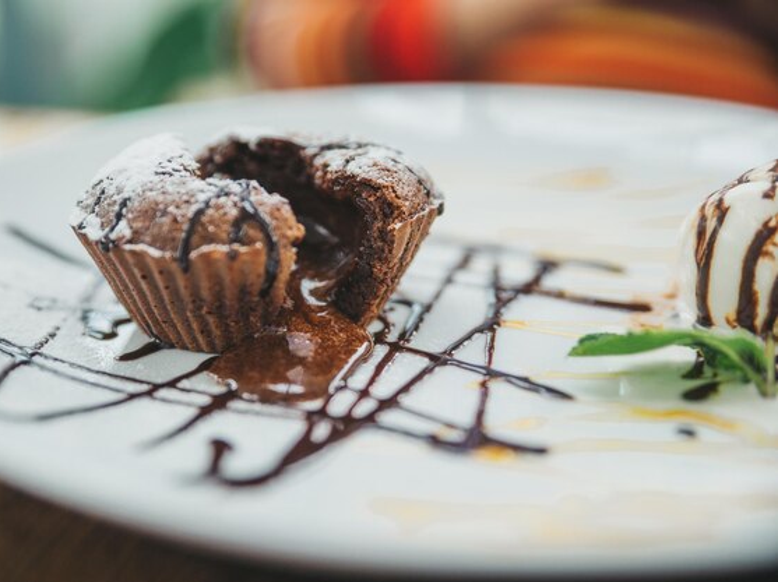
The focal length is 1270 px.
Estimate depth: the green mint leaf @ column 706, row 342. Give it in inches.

~10in

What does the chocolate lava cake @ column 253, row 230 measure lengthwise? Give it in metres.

~0.08m

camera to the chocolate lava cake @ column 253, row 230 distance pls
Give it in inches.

~10in

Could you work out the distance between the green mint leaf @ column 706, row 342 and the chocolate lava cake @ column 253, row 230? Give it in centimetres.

~9cm

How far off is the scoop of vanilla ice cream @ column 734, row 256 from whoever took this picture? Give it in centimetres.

~28cm

